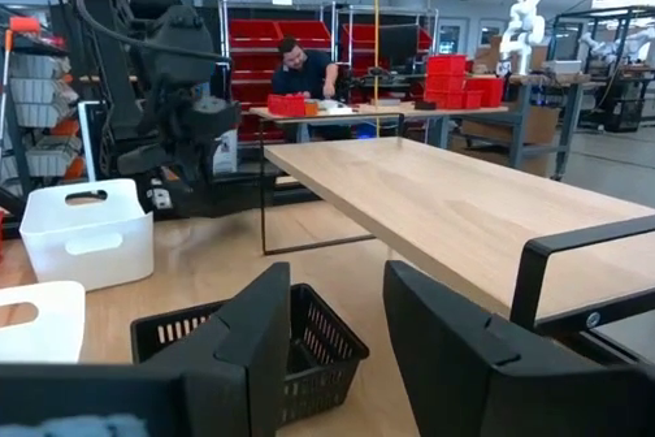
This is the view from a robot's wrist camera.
Q: How far off is the black basket near [326, 373] from the hand's fingertips? Give it in inches.
A: 8 inches.
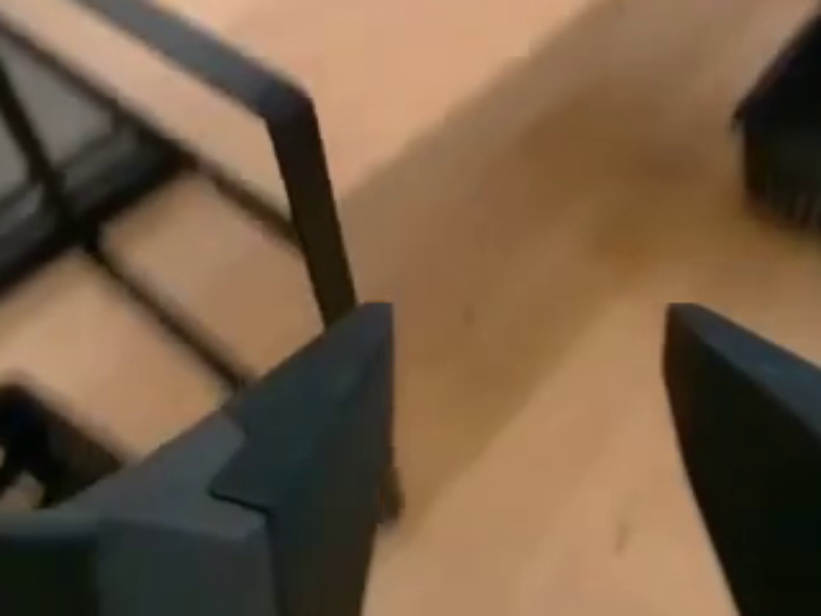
Q: How far off is the shelf leg near [309, 191] from the hand's fingertips? Give it in inches.
A: 3 inches.
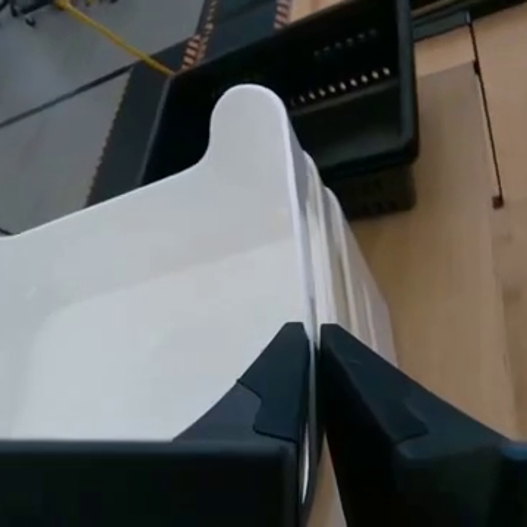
Q: How far off is the top white rounded plastic basket near [92, 309] from the hand's fingertips? Give it in inches.
A: 6 inches.
